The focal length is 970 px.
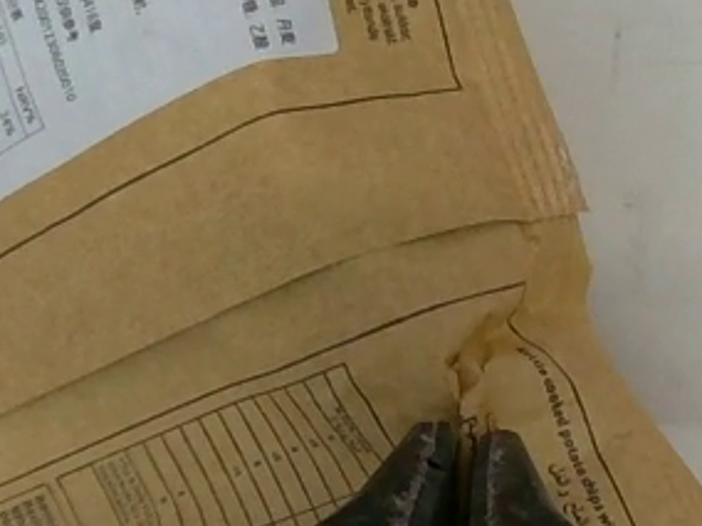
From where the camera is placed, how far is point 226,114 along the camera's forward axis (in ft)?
0.518

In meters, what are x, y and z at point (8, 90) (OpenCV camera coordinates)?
(-0.058, -0.029, 0.179)

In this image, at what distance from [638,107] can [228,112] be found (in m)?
0.125

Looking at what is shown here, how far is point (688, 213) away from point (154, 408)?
14.0cm

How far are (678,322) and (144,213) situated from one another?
0.135m

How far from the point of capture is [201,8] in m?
0.161

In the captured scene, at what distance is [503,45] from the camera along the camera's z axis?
160 millimetres

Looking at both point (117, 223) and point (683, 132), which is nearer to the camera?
point (117, 223)

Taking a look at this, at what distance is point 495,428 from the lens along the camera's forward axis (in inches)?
5.75

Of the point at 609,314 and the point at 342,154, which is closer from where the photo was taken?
the point at 342,154

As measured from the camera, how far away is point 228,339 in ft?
0.521

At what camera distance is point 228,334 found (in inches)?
6.25

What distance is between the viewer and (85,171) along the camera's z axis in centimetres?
17.1

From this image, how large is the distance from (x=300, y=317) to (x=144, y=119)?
0.042 m

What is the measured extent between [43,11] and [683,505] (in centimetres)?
13.4

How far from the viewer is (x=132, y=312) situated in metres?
0.168

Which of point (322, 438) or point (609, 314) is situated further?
point (609, 314)

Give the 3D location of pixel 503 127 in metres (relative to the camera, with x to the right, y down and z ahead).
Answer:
(0.025, -0.022, 0.157)

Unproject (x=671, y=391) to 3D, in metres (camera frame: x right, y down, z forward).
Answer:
(0.080, 0.032, 0.233)

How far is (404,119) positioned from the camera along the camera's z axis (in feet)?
0.510

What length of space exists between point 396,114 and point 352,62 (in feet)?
0.035
